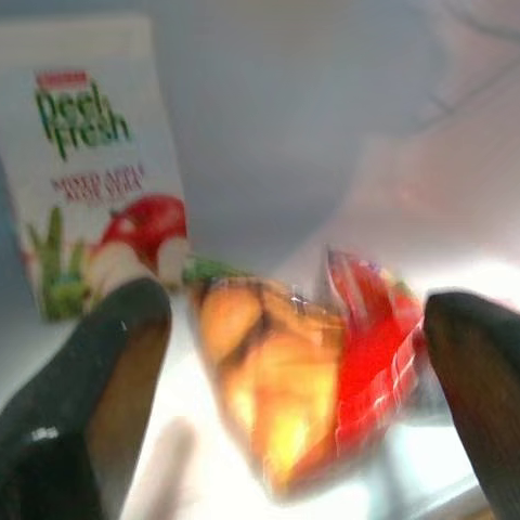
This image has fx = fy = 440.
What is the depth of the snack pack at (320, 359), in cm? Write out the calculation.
Actual size ≈ 6.4 cm
Edges: (213, 382), (410, 340)
Size in pixels = √((410 − 213)² + (382 − 340)²) = 201 px
Depth = focal length × actual size ÷ size in pixels = 440 × 6.4 ÷ 201 = 14.0 cm
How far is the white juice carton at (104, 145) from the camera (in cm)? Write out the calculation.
Actual size ≈ 6.4 cm
Edges: (7, 173), (168, 127)
Size in pixels = √((168 − 7)² + (173 − 127)²) = 167 px
Depth = focal length × actual size ÷ size in pixels = 440 × 6.4 ÷ 167 = 16.9 cm
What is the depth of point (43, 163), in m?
0.17
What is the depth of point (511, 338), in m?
0.07
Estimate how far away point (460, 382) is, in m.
0.09
